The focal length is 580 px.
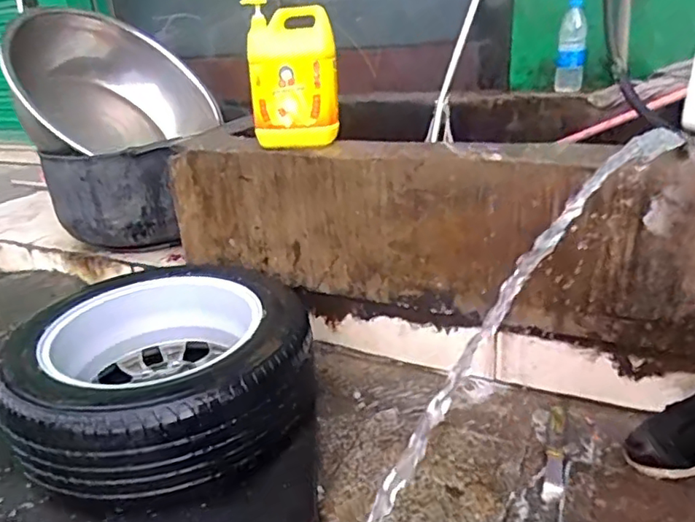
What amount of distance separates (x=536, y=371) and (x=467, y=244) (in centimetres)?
31.2

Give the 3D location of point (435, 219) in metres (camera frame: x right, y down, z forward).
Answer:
(0.175, -0.085, 1.214)

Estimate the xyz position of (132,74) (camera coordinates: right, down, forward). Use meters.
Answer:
(-0.803, -0.695, 2.106)

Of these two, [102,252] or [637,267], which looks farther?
[102,252]

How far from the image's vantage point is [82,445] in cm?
90.4

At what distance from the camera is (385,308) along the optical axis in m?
1.362

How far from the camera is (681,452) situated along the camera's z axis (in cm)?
99.4

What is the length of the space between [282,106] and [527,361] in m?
0.761

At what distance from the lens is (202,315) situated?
4.555 feet

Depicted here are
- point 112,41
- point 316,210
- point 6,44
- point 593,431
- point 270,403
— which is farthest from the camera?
point 112,41

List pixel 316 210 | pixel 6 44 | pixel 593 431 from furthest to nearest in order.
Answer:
pixel 6 44
pixel 316 210
pixel 593 431

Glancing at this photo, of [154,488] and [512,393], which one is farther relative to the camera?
[512,393]

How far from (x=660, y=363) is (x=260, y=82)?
38.61 inches

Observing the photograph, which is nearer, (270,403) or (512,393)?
(270,403)

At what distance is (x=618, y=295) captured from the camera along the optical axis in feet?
3.677

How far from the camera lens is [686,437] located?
38.37 inches

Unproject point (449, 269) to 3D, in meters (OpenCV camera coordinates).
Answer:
(0.213, 0.019, 1.258)

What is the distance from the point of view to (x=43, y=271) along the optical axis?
1.895 m

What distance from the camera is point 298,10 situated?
1.269 m

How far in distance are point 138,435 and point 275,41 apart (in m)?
0.853

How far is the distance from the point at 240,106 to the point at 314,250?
1076 millimetres

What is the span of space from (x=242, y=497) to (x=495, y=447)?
49.3 cm

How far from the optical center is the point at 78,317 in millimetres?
1227
